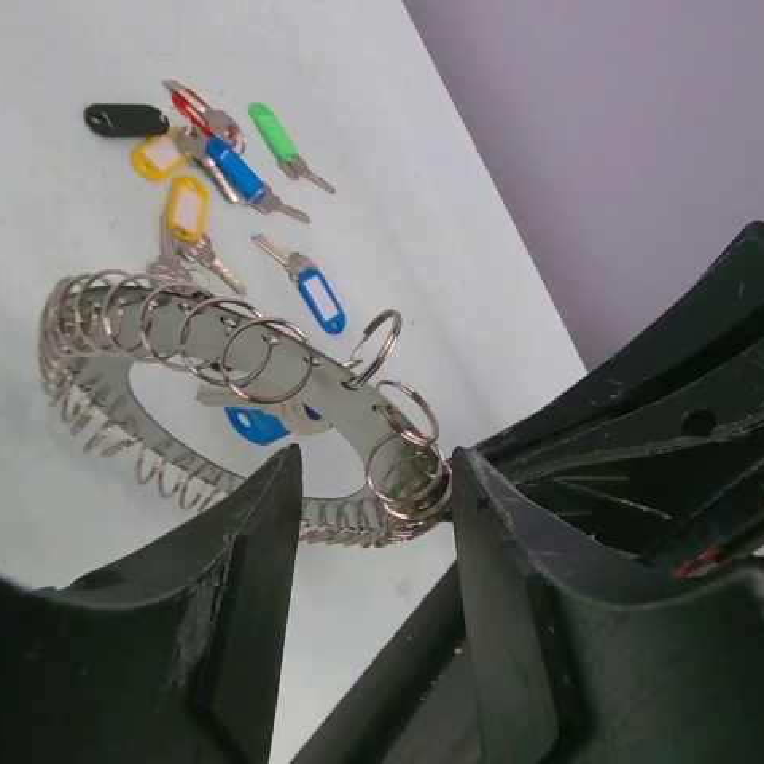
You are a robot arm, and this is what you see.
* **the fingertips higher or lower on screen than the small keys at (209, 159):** lower
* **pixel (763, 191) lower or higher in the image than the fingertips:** higher
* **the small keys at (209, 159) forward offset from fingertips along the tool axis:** 27.1 cm
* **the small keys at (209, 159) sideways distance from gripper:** left 10.4 cm
